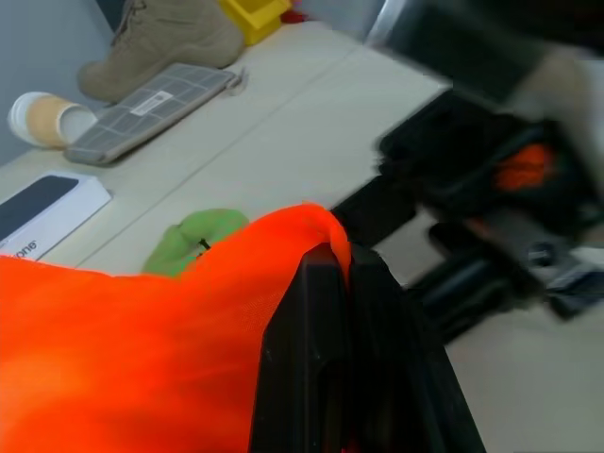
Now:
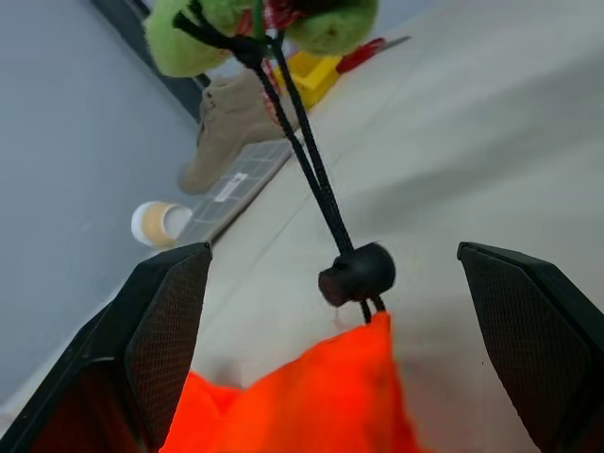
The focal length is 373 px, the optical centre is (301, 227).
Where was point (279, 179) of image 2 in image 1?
[209, 110]
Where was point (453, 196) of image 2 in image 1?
hidden
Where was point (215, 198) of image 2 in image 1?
[131, 110]
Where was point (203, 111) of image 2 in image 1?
[128, 8]
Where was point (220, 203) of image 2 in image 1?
[137, 117]
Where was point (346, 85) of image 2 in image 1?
[288, 37]
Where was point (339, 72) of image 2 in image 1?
[282, 21]
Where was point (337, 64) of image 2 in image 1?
[282, 12]
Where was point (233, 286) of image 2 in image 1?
[152, 204]
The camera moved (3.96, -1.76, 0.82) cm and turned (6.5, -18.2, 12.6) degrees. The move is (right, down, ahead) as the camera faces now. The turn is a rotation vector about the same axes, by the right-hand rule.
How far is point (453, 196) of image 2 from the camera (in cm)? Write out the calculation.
In image 1: hidden, so can't triangulate
Depth by eye ≈ 21.4 cm
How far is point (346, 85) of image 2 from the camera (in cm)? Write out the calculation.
In image 1: (288, 37)
Lens distortion: small
Without the rotation = (288, 37) rotated by (-6.5, 18.2, -12.6) degrees = (370, 78)
Shift in x = 370 − 346 = 24 px
Pixels from centre = 370 − 301 = 69 px
Depth = (focal length × move right − pixels from centre × move ahead) ÷ shift = (373 × 3.96 − 69 × 0.82) ÷ 24 = (1477.08 − 56.58) ÷ 24 = 1420.5 ÷ 24 = 59.2 cm
